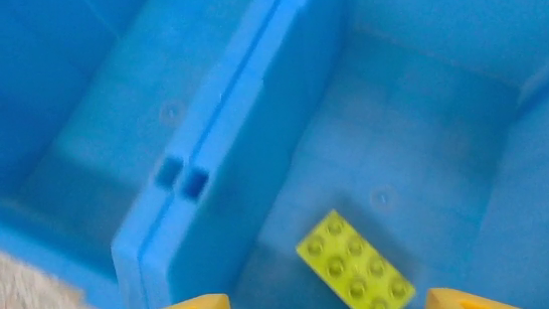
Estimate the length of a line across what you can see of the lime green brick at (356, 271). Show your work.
Real size ≈ 3.1 cm
Edges: (336, 292), (376, 252)
Apparent size = sqrt((376 - 336)^2 + (292 - 252)^2) = 57 px
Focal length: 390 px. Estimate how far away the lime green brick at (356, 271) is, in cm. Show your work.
Depth = focal length * real size / apparent size = 390 * 3.1 / 57 = 21.2 cm
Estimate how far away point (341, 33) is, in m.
0.251
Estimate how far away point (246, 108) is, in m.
0.149
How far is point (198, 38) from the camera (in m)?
0.282
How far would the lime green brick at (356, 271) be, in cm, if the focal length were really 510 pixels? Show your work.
Depth = focal length * real size / apparent size = 510 * 3.1 / 57 = 27.7 cm
